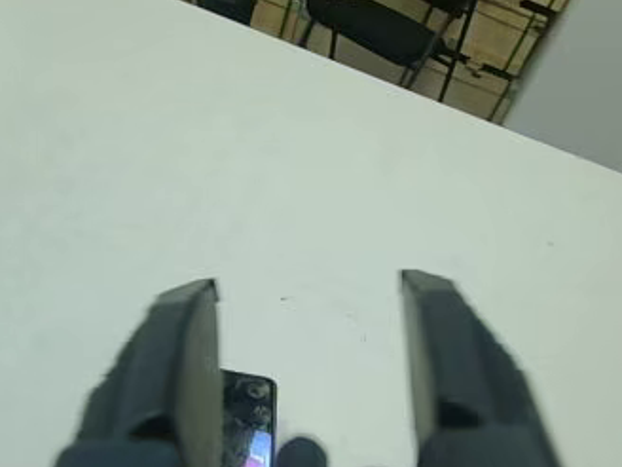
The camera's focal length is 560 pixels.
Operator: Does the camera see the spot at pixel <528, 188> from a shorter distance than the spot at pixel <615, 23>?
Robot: yes
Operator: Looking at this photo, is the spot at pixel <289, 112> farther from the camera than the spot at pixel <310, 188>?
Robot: yes
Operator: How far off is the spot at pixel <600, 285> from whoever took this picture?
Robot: The scene depth at the spot at pixel <600, 285> is 44 centimeters.
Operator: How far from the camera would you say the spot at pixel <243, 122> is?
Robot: The distance from the camera to the spot at pixel <243, 122> is 46 centimeters.
